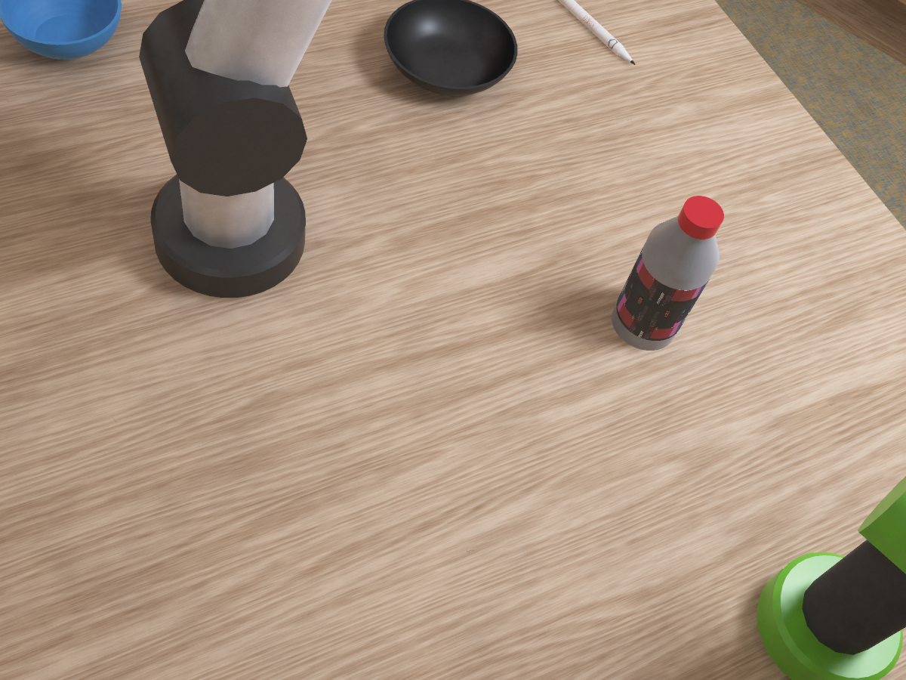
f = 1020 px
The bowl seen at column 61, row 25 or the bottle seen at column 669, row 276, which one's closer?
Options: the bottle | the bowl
the bottle
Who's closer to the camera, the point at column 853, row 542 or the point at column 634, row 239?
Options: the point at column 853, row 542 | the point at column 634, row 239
the point at column 853, row 542
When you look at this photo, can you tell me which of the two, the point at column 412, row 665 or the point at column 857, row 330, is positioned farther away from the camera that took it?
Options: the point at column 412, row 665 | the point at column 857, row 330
the point at column 857, row 330
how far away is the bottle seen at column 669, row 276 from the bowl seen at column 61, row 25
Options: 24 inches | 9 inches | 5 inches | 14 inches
24 inches
